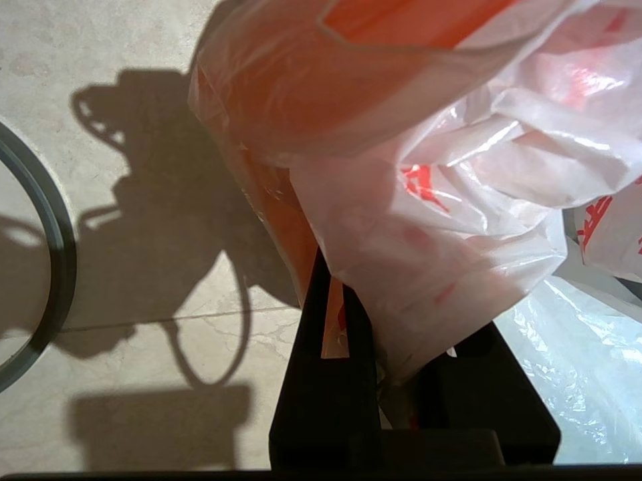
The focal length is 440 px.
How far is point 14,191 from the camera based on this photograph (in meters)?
0.329

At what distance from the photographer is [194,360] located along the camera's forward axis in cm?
38.9

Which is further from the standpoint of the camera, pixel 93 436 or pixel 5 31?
pixel 93 436

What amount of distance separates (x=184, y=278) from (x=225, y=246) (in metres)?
0.043

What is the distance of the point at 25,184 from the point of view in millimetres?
328

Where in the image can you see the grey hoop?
[45,220]

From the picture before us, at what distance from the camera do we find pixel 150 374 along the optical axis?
382 millimetres

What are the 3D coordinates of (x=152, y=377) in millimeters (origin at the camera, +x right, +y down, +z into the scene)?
(-147, 120, 383)

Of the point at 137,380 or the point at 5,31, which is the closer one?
the point at 5,31

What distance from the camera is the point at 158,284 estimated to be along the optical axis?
14.46 inches

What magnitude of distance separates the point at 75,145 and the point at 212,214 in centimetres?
11.2

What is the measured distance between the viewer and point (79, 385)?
0.370 metres

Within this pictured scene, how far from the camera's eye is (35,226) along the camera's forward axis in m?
0.336

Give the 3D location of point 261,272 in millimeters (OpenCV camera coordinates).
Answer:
(-53, 28, 388)

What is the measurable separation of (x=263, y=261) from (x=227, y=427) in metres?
0.165

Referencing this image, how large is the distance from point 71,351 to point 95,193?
133 mm

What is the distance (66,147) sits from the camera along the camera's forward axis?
0.332m
